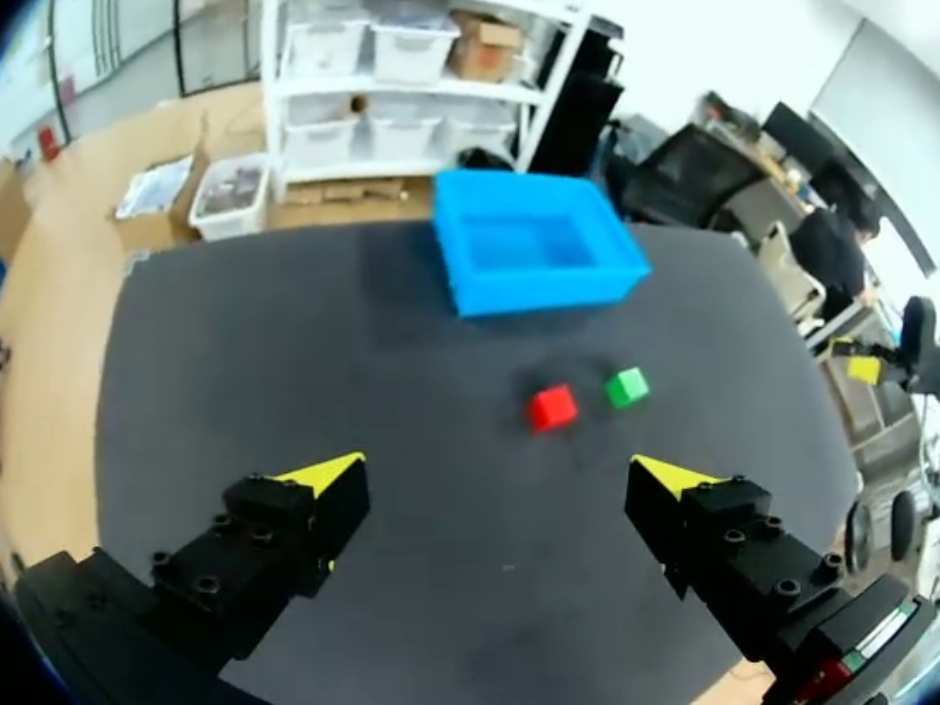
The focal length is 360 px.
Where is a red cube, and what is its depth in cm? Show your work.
Pixel: (550, 406)
Endpoints: (527, 417), (574, 401)
Span in pixels = √((574 − 527)² + (417 − 401)²) = 50 px
Actual span ≈ 4.7 cm
Depth = focal length × actual span / span in pixels = 360 × 4.7 / 50 = 33.8 cm
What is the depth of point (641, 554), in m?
0.283
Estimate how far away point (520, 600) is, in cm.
23.8
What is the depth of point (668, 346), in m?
0.442
